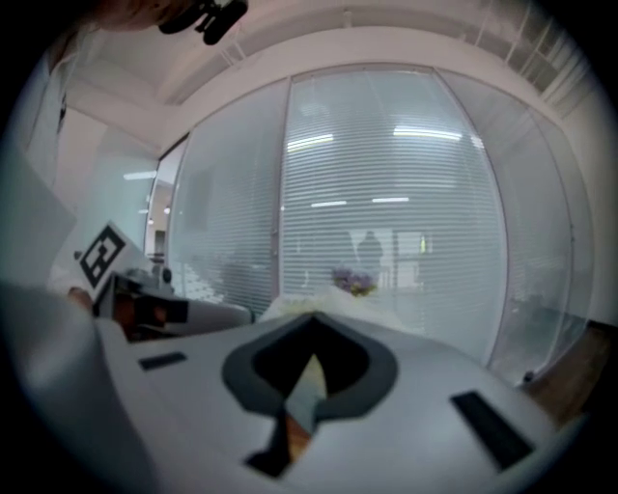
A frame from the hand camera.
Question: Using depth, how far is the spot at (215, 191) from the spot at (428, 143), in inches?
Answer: approx. 45.8 inches

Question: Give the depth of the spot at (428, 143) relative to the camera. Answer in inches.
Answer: approx. 18.3 inches

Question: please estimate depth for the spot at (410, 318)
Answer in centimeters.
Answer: approx. 46.2 centimeters

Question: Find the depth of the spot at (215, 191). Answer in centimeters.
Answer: approx. 77.4 centimeters

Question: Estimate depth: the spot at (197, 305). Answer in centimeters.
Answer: approx. 8.9 centimeters

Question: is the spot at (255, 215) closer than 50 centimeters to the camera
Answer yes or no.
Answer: no

